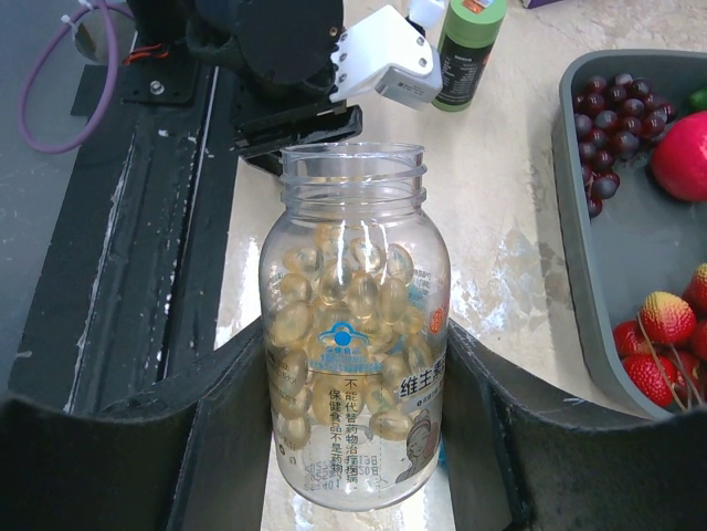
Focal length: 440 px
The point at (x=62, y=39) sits 460 mm from the camera.
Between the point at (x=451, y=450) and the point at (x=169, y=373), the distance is 297 mm.
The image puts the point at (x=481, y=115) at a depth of 457 mm.
